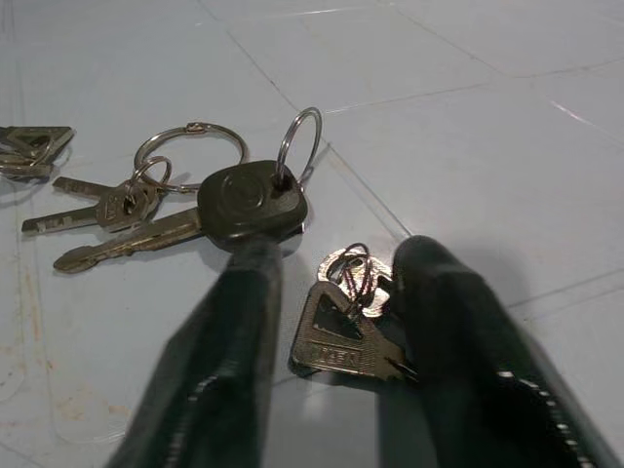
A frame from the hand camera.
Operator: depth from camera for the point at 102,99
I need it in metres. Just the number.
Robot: 0.177
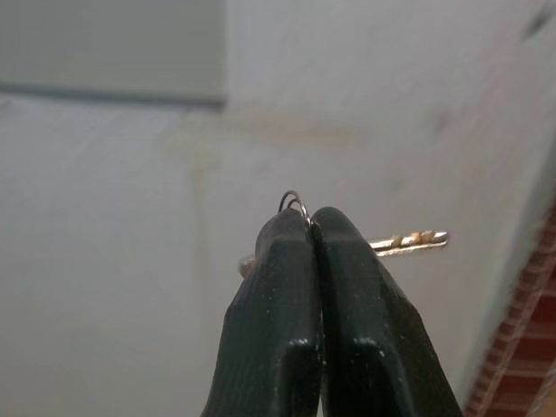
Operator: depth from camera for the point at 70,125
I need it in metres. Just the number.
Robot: 0.326
